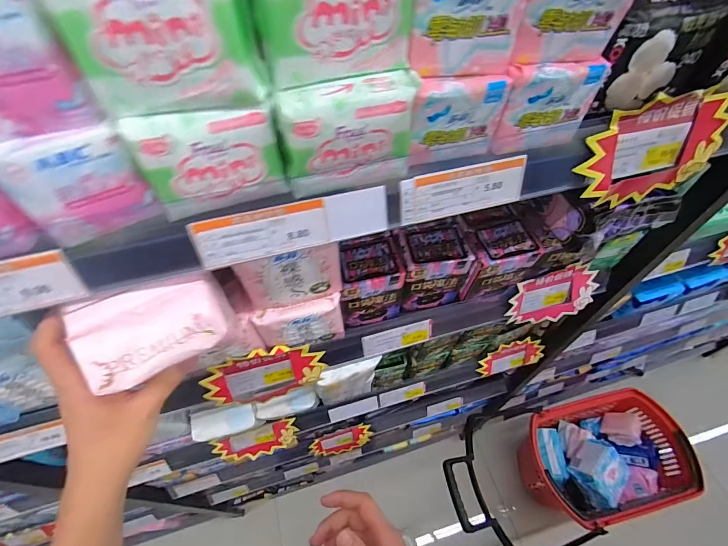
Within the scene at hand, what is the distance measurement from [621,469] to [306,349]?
4.198 ft

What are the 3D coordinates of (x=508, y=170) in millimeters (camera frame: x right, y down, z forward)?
(117, -83, 292)

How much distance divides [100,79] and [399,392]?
67.3 cm

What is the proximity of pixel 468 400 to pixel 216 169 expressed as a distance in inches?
37.03

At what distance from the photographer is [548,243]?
439 mm

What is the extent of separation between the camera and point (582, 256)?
498 mm

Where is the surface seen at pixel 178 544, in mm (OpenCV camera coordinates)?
(-642, 938, 1248)

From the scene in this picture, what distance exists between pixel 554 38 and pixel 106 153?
0.294 m

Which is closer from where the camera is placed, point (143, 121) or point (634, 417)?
point (143, 121)

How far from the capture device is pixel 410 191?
27.8 cm

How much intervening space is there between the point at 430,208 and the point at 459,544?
181.3cm

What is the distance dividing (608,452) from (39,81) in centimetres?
151.1

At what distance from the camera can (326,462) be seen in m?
1.091

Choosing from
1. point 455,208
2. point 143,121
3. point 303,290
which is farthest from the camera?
point 303,290

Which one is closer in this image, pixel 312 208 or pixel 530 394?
pixel 312 208

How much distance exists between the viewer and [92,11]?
0.164 m

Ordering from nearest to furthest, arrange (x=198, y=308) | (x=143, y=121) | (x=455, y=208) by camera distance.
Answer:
1. (x=143, y=121)
2. (x=198, y=308)
3. (x=455, y=208)

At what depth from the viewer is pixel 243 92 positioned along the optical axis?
0.662 feet

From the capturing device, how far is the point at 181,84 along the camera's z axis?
0.192 m

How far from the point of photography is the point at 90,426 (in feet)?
0.916

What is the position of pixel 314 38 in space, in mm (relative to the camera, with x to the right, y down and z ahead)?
(-27, -129, 198)

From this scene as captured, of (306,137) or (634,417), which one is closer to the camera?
(306,137)

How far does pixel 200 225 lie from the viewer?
9.78 inches
